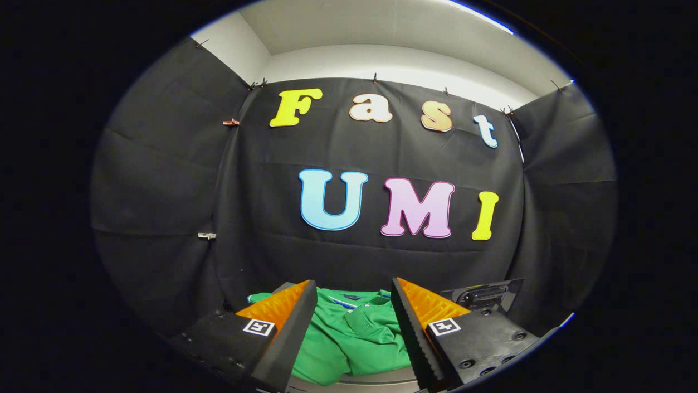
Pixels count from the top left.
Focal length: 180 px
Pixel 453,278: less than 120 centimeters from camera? Yep.
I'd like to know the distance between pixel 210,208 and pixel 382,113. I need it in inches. Measured point to point, pixel 210,208 and pixel 382,113 are 46.7 inches apart.
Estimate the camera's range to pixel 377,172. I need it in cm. The camera sees pixel 377,172 at a depth of 87.2 centimeters.
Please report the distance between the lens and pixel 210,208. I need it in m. Pixel 210,208 has a depth from the camera of 0.822 meters.
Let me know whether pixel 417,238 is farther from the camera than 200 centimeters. Nope.
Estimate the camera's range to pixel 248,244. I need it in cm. The camera sees pixel 248,244 at a depth of 90.0 centimeters.
